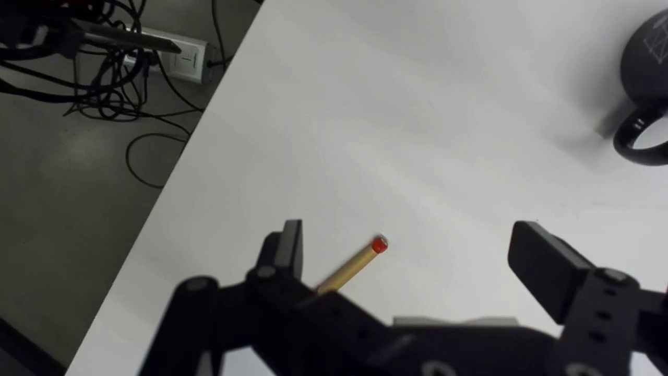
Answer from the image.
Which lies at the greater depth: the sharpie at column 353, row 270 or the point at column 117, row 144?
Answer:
the point at column 117, row 144
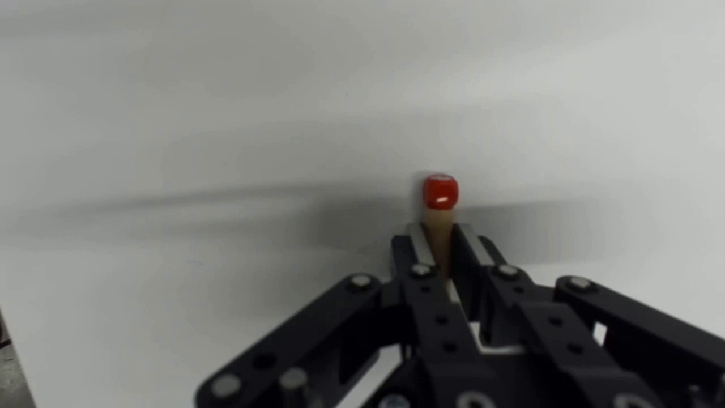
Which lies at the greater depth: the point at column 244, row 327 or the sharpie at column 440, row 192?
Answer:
the point at column 244, row 327
